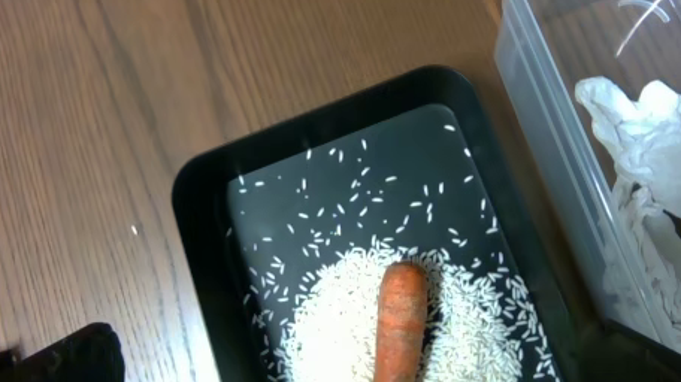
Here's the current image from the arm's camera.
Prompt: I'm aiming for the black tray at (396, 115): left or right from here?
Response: right

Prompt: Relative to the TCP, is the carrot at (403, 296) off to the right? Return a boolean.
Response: True

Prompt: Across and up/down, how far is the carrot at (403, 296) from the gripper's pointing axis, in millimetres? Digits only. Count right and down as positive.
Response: (32, 104)

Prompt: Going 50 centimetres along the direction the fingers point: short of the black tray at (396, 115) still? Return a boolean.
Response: False

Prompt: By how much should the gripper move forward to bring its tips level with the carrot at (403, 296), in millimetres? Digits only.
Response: 140

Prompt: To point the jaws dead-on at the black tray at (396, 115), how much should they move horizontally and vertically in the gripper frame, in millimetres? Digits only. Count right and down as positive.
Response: (33, 29)

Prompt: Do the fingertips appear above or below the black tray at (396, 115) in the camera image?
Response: Below

